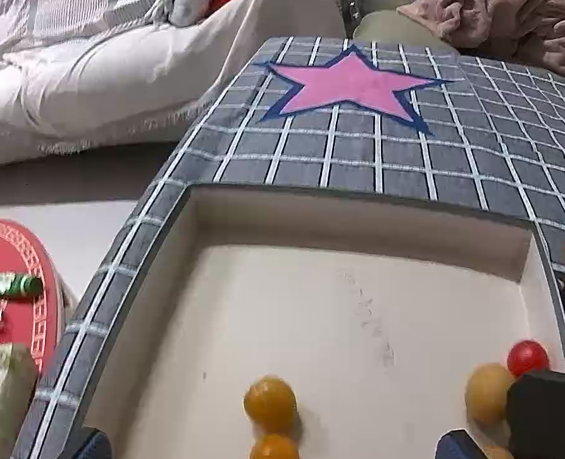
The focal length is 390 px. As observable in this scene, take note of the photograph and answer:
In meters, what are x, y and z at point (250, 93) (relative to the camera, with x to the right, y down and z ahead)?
(-0.032, -0.145, 0.393)

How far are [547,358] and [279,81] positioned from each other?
14.73 inches

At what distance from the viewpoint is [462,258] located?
212 mm

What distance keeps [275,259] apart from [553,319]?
155mm

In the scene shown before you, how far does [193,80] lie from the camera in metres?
0.932

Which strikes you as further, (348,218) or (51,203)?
(51,203)

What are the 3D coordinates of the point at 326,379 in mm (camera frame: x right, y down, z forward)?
(20, 68, 168)

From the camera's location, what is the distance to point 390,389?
0.161 m

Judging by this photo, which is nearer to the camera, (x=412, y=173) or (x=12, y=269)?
(x=412, y=173)

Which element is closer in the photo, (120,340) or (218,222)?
(120,340)

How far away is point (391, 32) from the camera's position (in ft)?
2.470

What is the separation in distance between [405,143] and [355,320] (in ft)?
0.607

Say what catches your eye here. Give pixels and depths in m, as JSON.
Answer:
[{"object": "shallow tray", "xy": [350, 216], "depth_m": 0.220}, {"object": "fruits", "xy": [271, 404], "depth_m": 0.144}]

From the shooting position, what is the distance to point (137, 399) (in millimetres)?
164

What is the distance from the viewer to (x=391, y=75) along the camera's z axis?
0.429 metres

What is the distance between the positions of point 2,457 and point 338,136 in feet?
1.486

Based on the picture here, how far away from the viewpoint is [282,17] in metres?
0.789

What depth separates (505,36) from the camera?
745 mm
